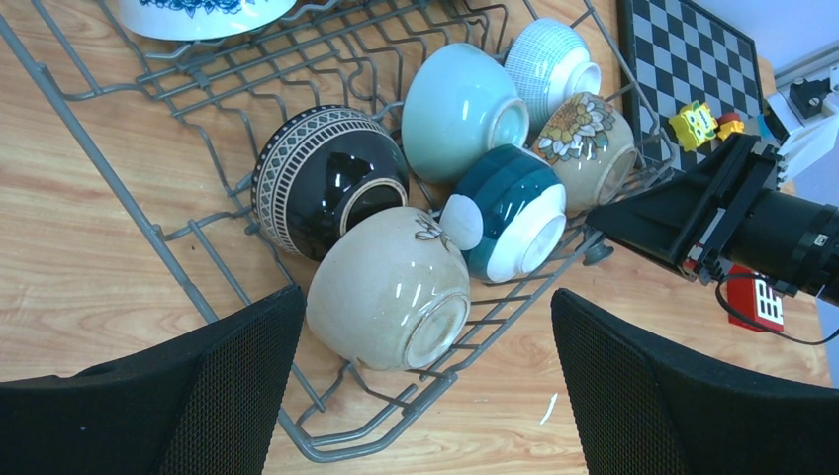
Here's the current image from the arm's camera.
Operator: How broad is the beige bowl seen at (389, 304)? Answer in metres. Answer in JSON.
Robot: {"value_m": 0.100}
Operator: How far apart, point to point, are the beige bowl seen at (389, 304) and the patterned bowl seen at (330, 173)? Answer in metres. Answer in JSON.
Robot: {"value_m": 0.084}
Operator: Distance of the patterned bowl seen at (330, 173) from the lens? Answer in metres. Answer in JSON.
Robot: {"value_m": 0.253}
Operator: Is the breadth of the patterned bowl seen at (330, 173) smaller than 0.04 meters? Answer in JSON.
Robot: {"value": false}
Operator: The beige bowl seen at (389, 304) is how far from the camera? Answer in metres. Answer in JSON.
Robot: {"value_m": 0.246}
